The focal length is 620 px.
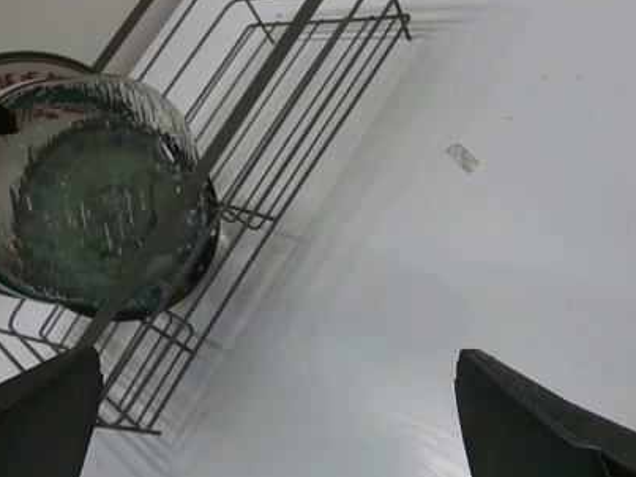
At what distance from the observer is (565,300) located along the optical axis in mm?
314

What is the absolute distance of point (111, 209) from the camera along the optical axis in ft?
1.488

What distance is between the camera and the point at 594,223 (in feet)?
1.077

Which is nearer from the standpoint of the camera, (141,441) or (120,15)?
(141,441)

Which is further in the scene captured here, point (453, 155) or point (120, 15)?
point (120, 15)

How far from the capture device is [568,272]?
1.054ft

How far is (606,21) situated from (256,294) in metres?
0.290

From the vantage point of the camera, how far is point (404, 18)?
49.4 centimetres

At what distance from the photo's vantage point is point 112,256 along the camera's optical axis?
456 millimetres

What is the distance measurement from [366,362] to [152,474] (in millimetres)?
173

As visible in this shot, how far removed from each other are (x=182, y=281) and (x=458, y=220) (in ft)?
0.697

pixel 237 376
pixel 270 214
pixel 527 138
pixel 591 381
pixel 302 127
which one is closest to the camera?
pixel 591 381

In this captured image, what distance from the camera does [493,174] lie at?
1.263 ft

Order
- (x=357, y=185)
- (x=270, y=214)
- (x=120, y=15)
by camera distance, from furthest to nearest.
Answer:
1. (x=120, y=15)
2. (x=270, y=214)
3. (x=357, y=185)

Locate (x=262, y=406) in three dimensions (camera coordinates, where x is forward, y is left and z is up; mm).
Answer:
(387, 35, -107)

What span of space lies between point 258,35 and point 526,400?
0.611 meters

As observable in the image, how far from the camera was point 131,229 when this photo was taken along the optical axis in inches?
18.13

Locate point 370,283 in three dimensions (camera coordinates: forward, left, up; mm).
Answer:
(393, -33, -29)

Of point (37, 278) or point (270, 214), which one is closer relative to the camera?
point (37, 278)

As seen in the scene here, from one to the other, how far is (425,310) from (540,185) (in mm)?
97

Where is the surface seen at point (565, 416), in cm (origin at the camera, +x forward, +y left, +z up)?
(9.7, -3.9, -2.8)

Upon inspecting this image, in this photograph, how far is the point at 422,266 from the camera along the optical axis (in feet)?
1.238

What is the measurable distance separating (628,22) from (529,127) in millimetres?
87
